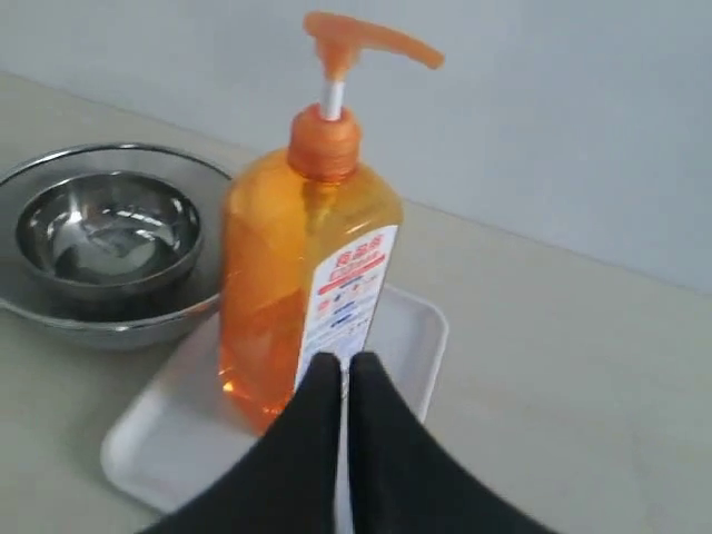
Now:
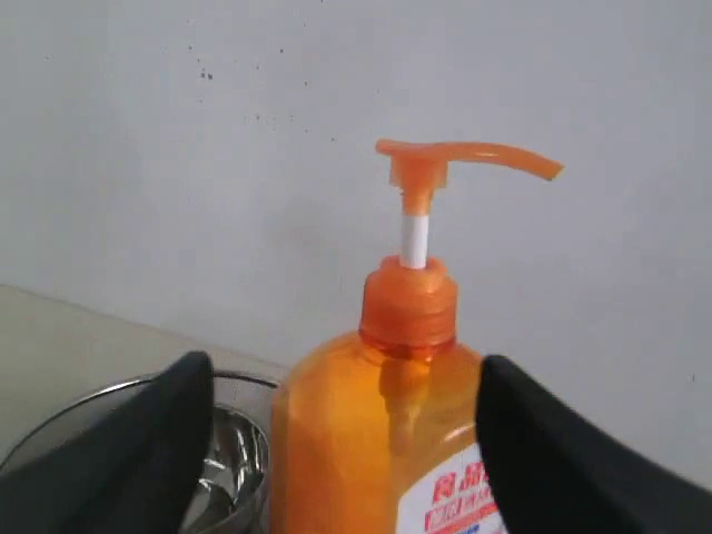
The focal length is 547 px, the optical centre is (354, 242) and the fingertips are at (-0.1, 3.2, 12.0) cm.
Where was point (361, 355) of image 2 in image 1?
[287, 175]
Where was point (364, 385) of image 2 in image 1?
[289, 196]
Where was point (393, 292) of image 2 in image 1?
[313, 138]
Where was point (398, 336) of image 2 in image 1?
[315, 169]
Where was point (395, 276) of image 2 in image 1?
[315, 126]
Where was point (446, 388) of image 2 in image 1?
[349, 201]
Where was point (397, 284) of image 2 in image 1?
[317, 132]
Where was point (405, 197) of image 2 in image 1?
[325, 67]
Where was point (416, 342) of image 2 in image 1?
[329, 172]
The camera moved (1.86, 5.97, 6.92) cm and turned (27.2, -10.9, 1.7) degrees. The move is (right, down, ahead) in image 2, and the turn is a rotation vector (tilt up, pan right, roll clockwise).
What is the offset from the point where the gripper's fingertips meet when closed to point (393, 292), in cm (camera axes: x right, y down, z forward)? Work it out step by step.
In image 1: (313, 138)
Lens distortion: small
Without the rotation = (313, 138) rotated by (-27.2, 10.9, -1.7) degrees = (421, 404)
Parallax in y = 404 - 292 = 112 px
Pixels from centre = 404 - 242 = 162 px
Depth = (focal length · move down - pixels from centre · move ahead) / parallax = (547 · 5.97 - 162 · 6.92) / 112 = (3265.59 - 1121.04) / 112 = 2144.55 / 112 = 19.1 cm
Right of the camera = (x - centre x) · depth / focal length = (393 - 354) · 19.1 / 547 = 1.4 cm
Down from the camera = (y - centre y) · depth / focal length = (292 - 242) · 19.1 / 547 = 1.7 cm
From the fingertips = (right, down, depth) - fingertips = (1.4, 1.7, 19.1) - (-0.1, 3.2, 12.0) = (1.5, -1.5, 7.1) cm
Between the fingers? no
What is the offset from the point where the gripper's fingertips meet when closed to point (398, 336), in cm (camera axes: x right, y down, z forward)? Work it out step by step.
In image 1: (315, 169)
Lens distortion: small
Without the rotation = (315, 169) rotated by (-27.2, 10.9, -1.7) degrees = (424, 438)
Parallax in y = 438 - 336 = 102 px
Pixels from centre = 438 - 242 = 196 px
Depth = (focal length · move down - pixels from centre · move ahead) / parallax = (547 · 5.97 - 196 · 6.92) / 102 = (3265.59 - 1356.32) / 102 = 1909.27 / 102 = 18.7 cm
Right of the camera = (x - centre x) · depth / focal length = (398 - 354) · 18.7 / 547 = 1.5 cm
Down from the camera = (y - centre y) · depth / focal length = (336 - 242) · 18.7 / 547 = 3.2 cm
From the fingertips = (right, down, depth) - fingertips = (1.5, 3.2, 18.7) - (-0.1, 3.2, 12.0) = (1.6, 0.0, 6.7) cm
Between the fingers? no
